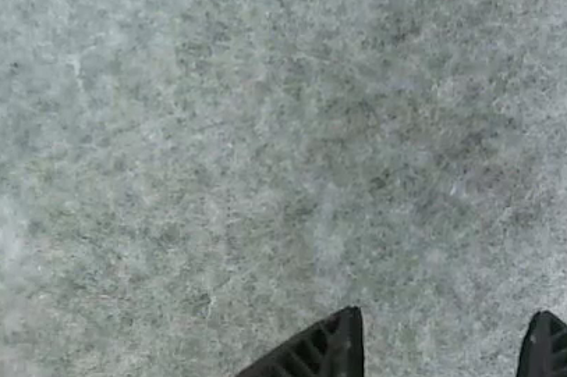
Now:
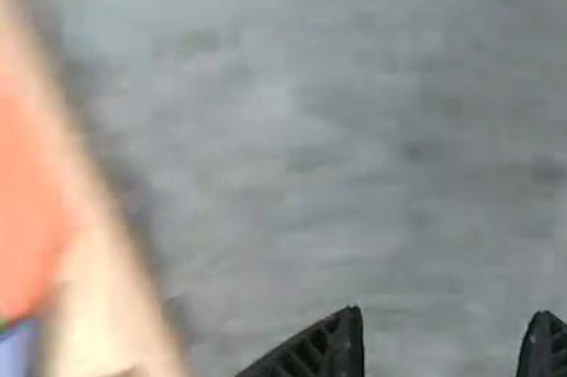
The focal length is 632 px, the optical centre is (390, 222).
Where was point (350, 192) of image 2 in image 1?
[118, 298]
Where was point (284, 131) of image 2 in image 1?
[34, 265]
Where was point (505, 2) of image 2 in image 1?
[190, 72]
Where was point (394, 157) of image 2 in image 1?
[147, 250]
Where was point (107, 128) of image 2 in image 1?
out of view
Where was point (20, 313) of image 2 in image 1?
out of view
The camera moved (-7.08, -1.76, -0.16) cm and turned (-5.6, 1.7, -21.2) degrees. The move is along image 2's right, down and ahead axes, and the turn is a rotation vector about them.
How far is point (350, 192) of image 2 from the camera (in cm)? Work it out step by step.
Same point in image 1: (118, 298)
Lens distortion: small
With the camera's turn undone = (118, 298) rotated by (5.6, -1.7, 21.2) degrees = (98, 130)
Parallax in x = 98 − 350 = -252 px
Pixels from centre = 98 − 390 = -292 px
Depth = (focal length × move right − pixels from centre × move ahead) / parallax = (632 × (-7.08) − (-292) × (-0.16)) / (-252) = (-4474.56 − 46.72) / (-252) = -4521.28 / (-252) = 17.9 cm
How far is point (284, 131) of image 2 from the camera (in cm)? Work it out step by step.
Same point in image 1: (34, 265)
Lens distortion: small
With the camera's turn undone = (34, 265) rotated by (5.6, -1.7, 21.2) degrees = (26, 66)
Parallax in x = 26 − 284 = -258 px
Pixels from centre = 26 − 390 = -364 px
Depth = (focal length × move right − pixels from centre × move ahead) / parallax = (632 × (-7.08) − (-364) × (-0.16)) / (-258) = (-4474.56 − 58.24) / (-258) = -4532.8 / (-258) = 17.6 cm
